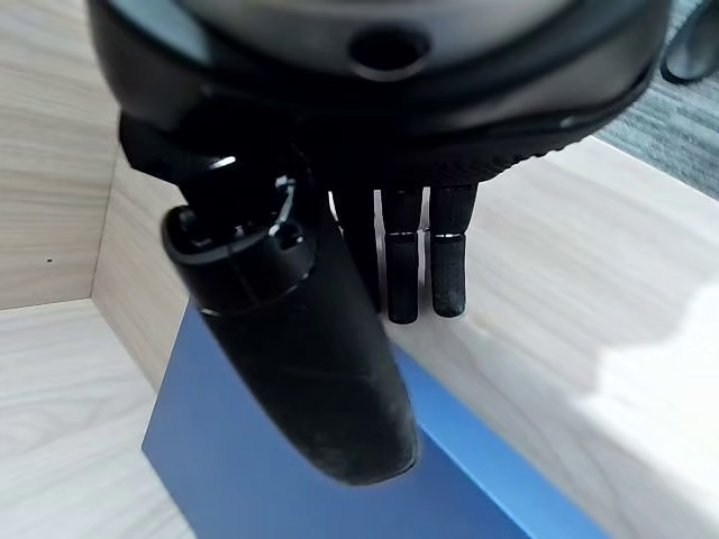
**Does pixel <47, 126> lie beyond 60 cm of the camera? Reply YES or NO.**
NO

